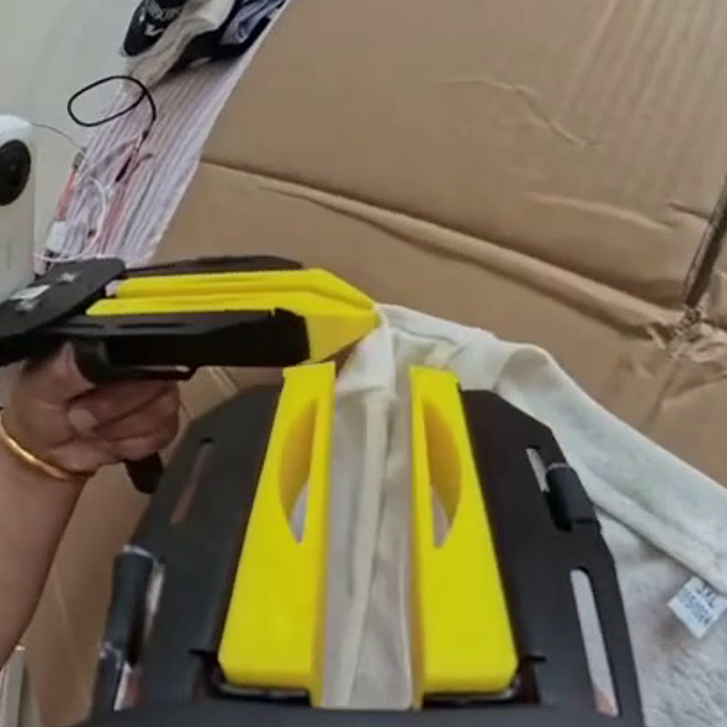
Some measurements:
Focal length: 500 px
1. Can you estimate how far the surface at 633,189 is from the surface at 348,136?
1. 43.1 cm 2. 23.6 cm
2
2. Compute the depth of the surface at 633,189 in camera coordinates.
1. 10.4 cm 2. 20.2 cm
2
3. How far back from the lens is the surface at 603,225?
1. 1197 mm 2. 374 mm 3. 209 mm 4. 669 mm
3
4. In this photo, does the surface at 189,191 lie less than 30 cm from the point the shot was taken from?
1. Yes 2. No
2
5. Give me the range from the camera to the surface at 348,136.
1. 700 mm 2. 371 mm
2
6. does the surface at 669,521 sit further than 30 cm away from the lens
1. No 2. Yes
1
